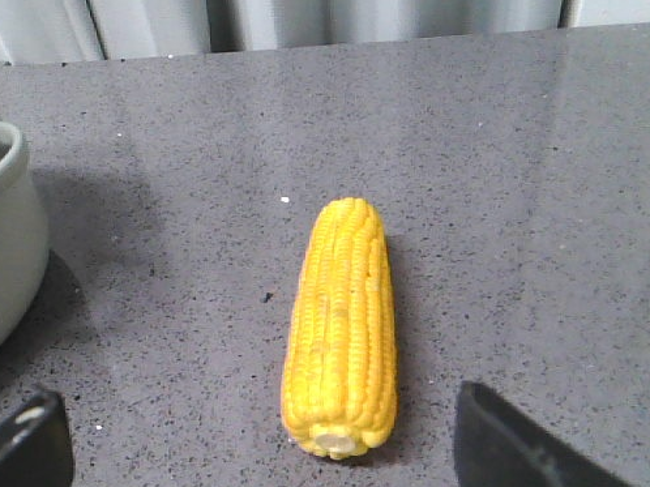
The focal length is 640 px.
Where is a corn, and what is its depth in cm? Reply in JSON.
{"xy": [338, 375], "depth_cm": 27.2}
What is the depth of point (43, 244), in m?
0.379
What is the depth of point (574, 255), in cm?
37.4
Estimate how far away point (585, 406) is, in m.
0.300
